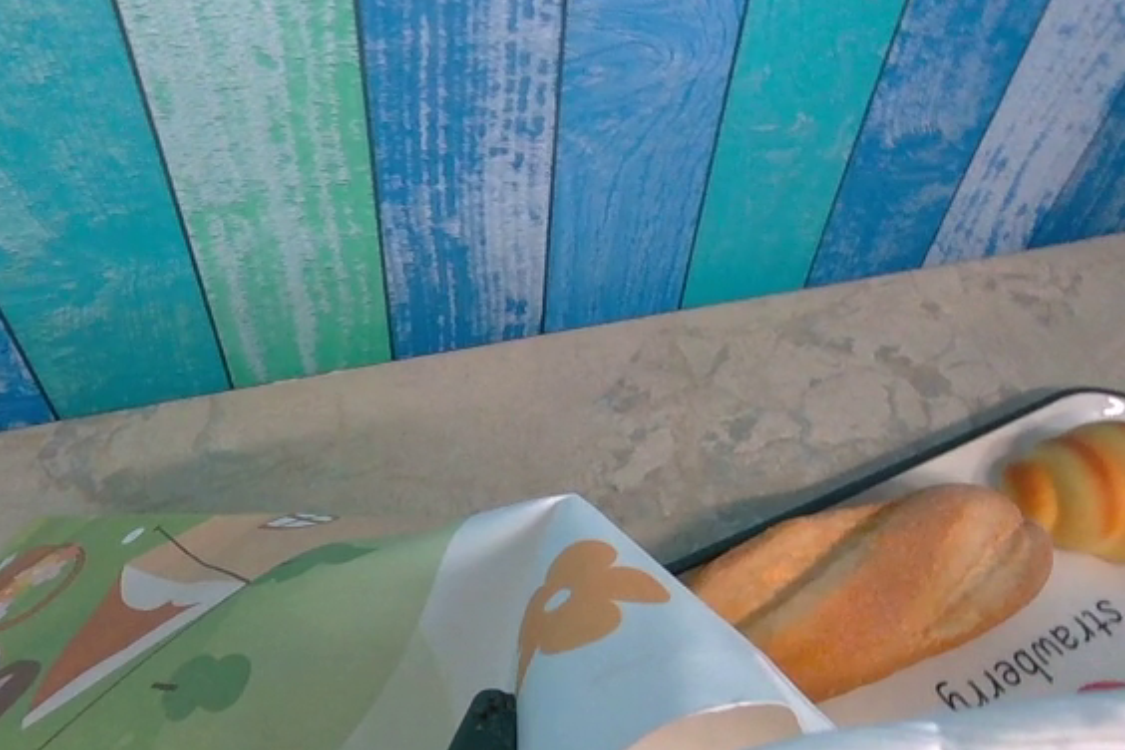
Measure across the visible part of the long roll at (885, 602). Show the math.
Actual span: about 6.6 cm
Edge pixels: (845, 508), (911, 662)
Span in pixels = sqrt((911 - 845)^2 + (662 - 508)^2) = 168 px
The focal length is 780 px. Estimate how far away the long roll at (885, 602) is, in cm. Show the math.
Depth = focal length * actual span / span in pixels = 780 * 6.6 / 168 = 30.6 cm
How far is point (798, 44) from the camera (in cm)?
40.2
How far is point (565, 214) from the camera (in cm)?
43.6
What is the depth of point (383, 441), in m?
0.409
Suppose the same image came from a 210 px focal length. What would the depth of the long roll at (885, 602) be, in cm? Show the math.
Depth = focal length * actual span / span in pixels = 210 * 6.6 / 168 = 8.2 cm
